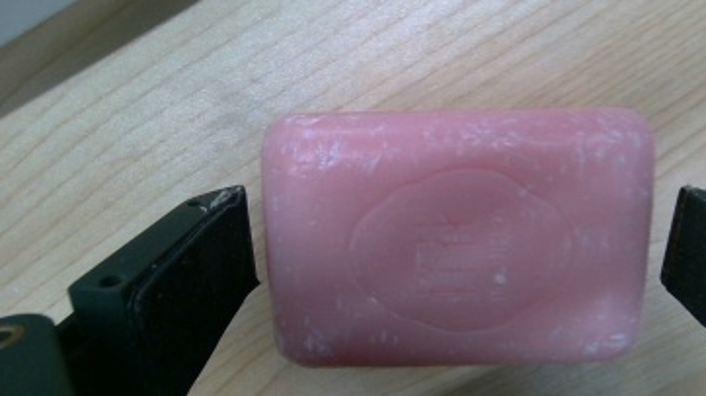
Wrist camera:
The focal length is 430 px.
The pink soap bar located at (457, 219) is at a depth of 7.2cm.
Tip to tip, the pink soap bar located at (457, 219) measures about 6.6cm.
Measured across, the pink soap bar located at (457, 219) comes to 4.5cm.
